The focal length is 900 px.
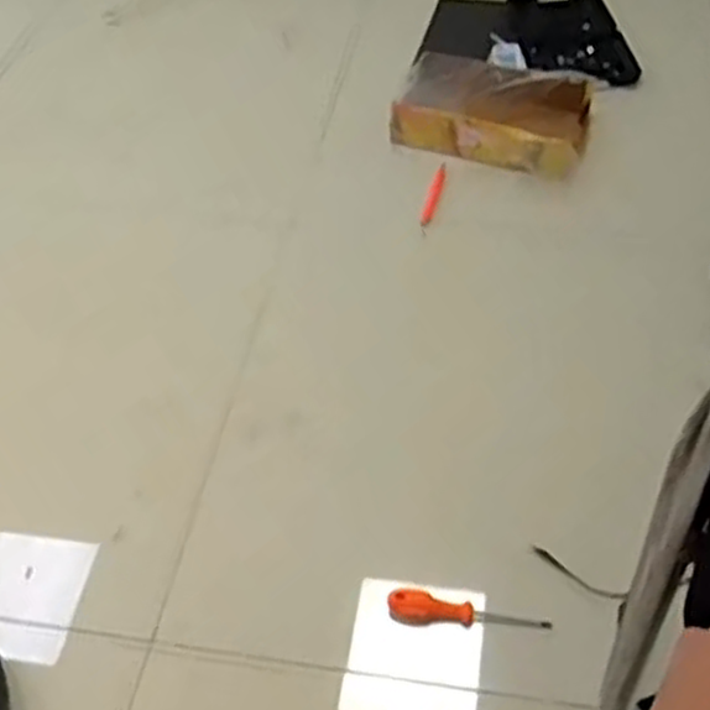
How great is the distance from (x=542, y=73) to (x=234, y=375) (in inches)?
33.10

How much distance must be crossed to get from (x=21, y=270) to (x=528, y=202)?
0.903 metres

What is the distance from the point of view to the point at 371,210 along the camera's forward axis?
5.194 feet

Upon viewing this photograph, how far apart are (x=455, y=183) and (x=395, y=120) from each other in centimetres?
18.4

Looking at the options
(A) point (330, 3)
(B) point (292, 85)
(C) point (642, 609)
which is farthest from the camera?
(A) point (330, 3)

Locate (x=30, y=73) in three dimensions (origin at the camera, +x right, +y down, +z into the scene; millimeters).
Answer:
(-782, -681, 2135)

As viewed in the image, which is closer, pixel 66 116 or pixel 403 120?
pixel 403 120

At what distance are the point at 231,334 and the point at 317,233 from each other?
250mm

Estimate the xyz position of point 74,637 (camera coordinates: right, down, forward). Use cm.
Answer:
(-35.2, 35.2, 116.3)

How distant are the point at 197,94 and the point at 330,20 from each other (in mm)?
346

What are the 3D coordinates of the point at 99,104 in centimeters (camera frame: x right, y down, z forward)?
(-55.3, -54.6, 192.3)

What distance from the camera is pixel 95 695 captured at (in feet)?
3.729

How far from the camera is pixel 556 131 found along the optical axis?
1.607 metres

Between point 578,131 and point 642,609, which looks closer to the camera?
point 642,609

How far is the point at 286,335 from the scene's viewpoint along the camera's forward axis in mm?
1457

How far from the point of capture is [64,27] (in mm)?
2308

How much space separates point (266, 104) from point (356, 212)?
368mm

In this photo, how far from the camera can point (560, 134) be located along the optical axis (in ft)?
5.306

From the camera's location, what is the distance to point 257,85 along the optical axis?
1.826m

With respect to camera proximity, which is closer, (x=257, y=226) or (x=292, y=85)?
(x=257, y=226)

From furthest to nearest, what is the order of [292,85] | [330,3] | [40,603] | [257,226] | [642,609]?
[330,3]
[292,85]
[257,226]
[40,603]
[642,609]

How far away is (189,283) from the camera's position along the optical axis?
150.7cm

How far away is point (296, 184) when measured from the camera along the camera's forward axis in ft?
5.279
